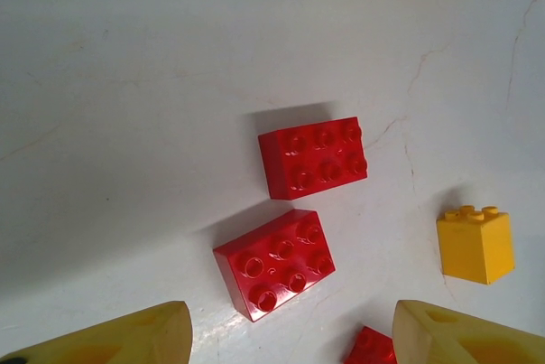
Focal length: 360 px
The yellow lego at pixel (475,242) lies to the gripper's right.
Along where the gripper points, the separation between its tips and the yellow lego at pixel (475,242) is 0.11 metres.
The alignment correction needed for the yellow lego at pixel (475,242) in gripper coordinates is 0.11 metres to the right and 0.05 metres down.
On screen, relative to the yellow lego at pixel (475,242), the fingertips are lower.
